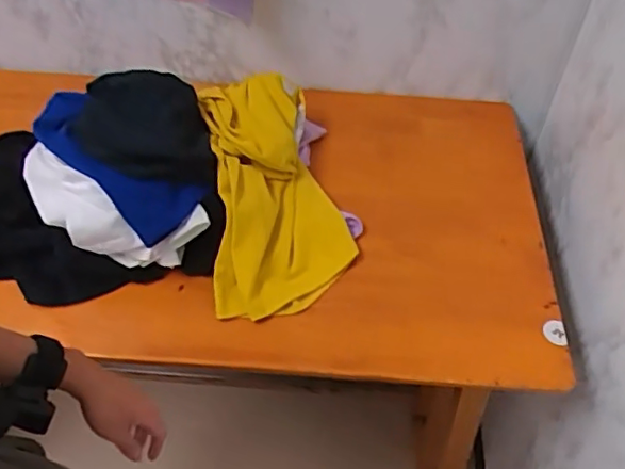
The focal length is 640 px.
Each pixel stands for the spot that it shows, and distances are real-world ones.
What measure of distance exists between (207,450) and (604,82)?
1068mm

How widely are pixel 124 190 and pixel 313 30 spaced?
1.585ft

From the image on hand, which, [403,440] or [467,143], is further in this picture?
[403,440]

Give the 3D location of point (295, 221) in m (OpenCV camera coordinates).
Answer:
(-0.025, -0.020, 0.945)

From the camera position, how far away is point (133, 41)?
113.0 cm

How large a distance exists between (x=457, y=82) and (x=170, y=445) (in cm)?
95.2

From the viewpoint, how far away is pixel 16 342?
57.6 cm

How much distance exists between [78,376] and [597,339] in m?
0.70

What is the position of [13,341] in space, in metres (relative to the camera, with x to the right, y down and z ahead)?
(-0.270, 0.097, 0.576)

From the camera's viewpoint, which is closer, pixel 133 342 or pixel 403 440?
pixel 133 342

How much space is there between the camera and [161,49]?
3.718 ft

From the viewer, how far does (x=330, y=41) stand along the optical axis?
1.14 meters

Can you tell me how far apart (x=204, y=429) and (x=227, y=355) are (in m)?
0.67

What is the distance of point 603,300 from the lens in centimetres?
91.8

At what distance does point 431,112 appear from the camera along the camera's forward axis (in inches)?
45.10

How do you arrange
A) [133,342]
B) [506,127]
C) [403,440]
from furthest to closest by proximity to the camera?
[403,440]
[506,127]
[133,342]

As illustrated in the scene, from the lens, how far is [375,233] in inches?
37.64

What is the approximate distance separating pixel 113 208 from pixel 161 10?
431 mm

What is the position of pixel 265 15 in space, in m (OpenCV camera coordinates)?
(-0.081, -0.380, 1.108)

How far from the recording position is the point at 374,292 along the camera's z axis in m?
0.89

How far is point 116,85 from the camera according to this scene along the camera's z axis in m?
0.91

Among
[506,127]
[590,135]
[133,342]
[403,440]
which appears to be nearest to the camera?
[133,342]

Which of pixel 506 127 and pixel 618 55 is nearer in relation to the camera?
pixel 618 55
